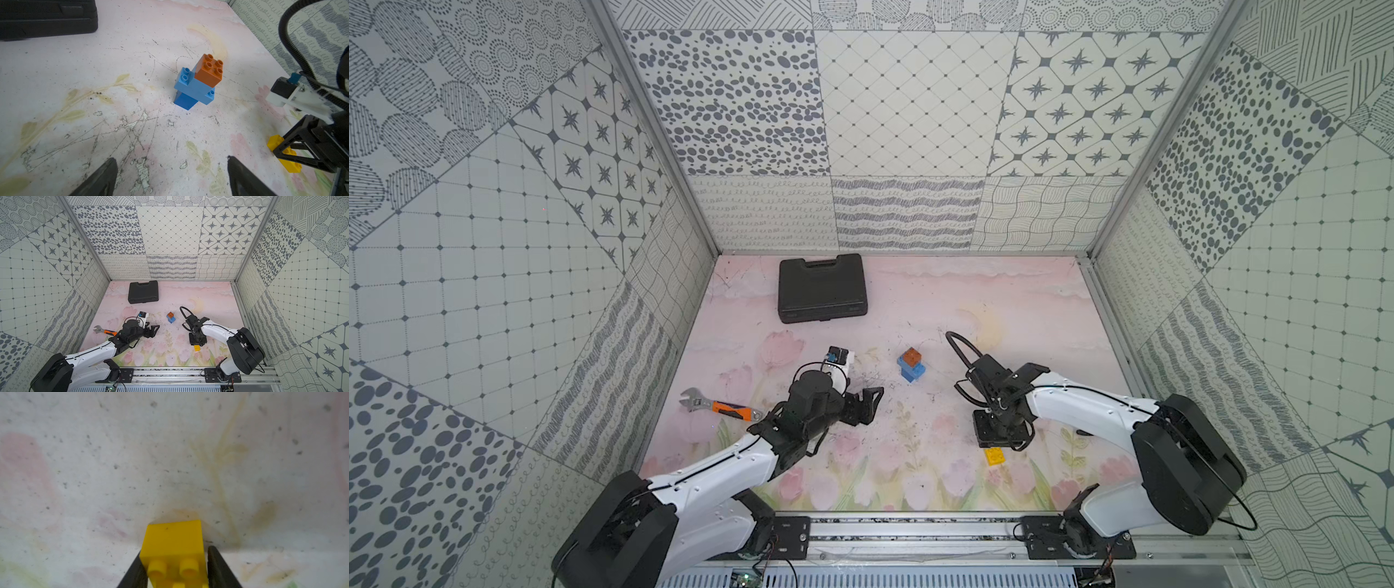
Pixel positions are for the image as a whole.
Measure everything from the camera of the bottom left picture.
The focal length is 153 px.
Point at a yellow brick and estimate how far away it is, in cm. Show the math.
Pixel: (174, 539)
Edges: (146, 570), (206, 563)
Size in the image = sqrt((206 - 146)^2 + (570 - 563)^2) = 60 px
Actual size: about 3.0 cm
Distance from the camera = focal length * actual size / size in the image = 153 * 3.0 / 60 = 7.7 cm
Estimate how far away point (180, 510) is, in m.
0.09
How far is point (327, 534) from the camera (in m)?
0.09
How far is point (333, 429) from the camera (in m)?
0.06
